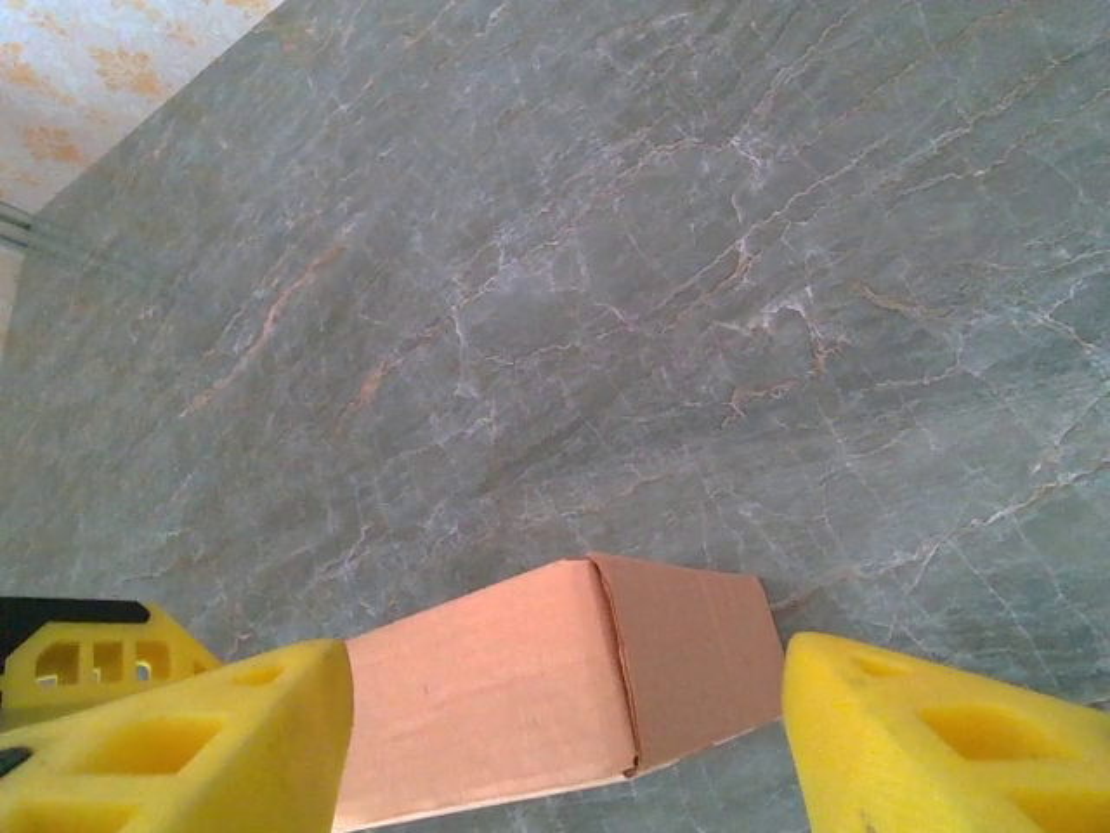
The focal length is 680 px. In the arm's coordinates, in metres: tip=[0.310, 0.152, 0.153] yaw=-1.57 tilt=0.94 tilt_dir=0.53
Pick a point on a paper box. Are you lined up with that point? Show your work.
Paper box: at (576, 675)
Where the gripper would land if it went straight down: (827, 648)
Error right in the image ≈ -0.018 m
Error up in the image ≈ -0.003 m
Image right, in the arm's axes = (cos(yaw), sin(yaw)) = (cos(-1.57), sin(-1.57)) = (0.001, -1.000)
Image up, in the arm's axes = (-sin(yaw), cos(yaw)) = (1.000, 0.001)
Move = error right × image right + error up × image up = -0.018 × (0.001, -1.000) + (-0.003) × (1.000, 0.001) = (-0.003, 0.018) m
New position = tip + move = (0.310, 0.152) + (-0.003, 0.018) = (0.307, 0.170) m
Distance to move = √((-0.003)² + 0.018²) = 0.018 m
Lined up (within 0.02 m)? 0.018 < 0.02, so yes
